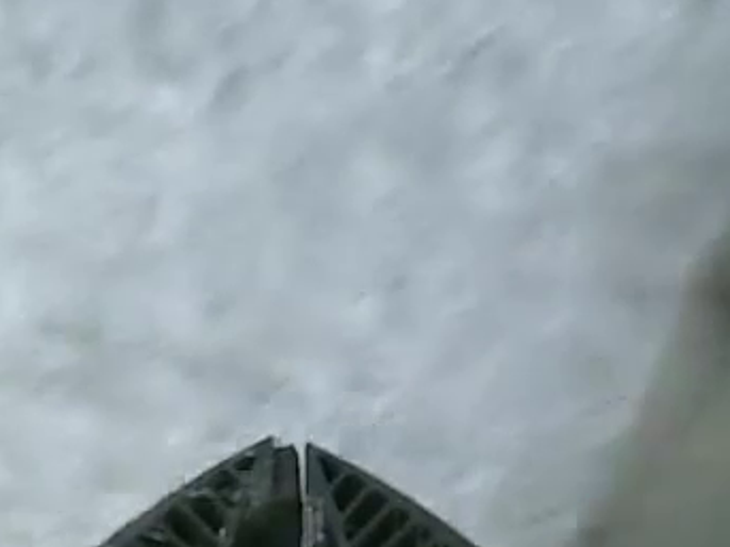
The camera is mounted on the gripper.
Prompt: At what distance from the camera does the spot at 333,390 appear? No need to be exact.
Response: 254 millimetres

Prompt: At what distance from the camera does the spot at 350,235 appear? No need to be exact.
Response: 243 millimetres

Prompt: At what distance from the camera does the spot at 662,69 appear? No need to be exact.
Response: 237 millimetres

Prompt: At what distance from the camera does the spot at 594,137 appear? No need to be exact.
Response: 240 millimetres

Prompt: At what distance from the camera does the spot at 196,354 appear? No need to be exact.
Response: 249 millimetres

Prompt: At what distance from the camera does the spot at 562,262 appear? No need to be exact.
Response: 248 millimetres

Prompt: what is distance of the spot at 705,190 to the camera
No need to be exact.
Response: 245 millimetres

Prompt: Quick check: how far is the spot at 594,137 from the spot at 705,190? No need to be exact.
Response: 32 millimetres

